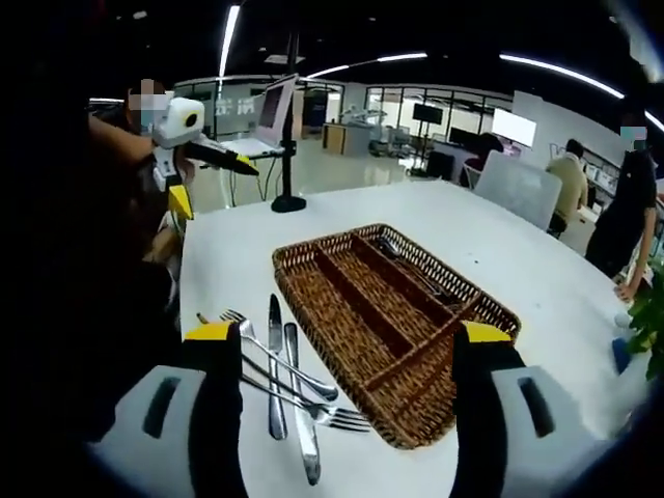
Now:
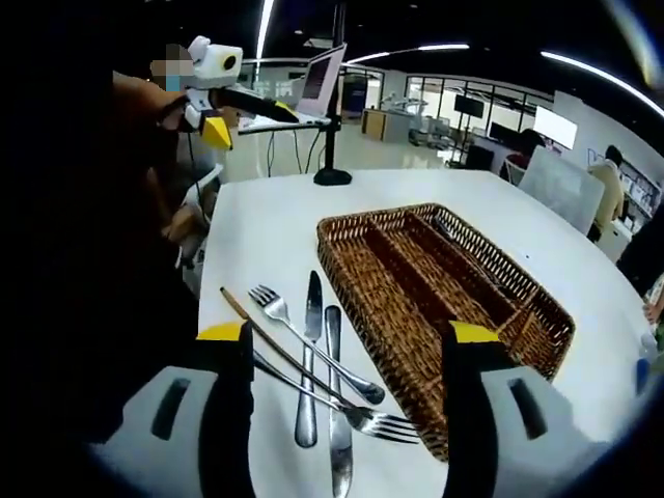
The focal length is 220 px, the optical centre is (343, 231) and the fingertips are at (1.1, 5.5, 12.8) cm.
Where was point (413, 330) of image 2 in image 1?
[359, 338]
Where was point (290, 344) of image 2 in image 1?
[258, 356]
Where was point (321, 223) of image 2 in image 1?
[275, 253]
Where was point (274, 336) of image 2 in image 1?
[244, 351]
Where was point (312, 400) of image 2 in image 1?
[280, 400]
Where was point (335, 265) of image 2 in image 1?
[288, 288]
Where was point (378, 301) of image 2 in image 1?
[327, 316]
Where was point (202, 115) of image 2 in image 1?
[167, 182]
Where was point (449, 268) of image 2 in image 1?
[393, 282]
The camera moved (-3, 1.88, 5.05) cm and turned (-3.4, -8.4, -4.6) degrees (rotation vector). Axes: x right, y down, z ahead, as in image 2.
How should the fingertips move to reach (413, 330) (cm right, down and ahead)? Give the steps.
In image 1: (359, 338)
Lens distortion: too large to triangulate
Depth ≈ 22.4 cm
Right of the camera ≈ 8.0 cm
Down from the camera ≈ 11.4 cm
Offset = (right, down, depth) − fingertips = (8.0, 11.4, 22.4) − (1.1, 5.5, 12.8) = (6.9, 5.9, 9.6) cm
Would closing now pinch that exact spot? no
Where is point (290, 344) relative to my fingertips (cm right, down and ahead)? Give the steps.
In image 1: (258, 356)
Lens distortion: too large to triangulate
Depth ≈ 20.8 cm
Right of the camera ≈ -5.7 cm
Down from the camera ≈ 12.1 cm
Offset = (right, down, depth) − fingertips = (-5.7, 12.1, 20.8) − (1.1, 5.5, 12.8) = (-6.8, 6.6, 8.0) cm
Would closing now pinch that exact spot? no
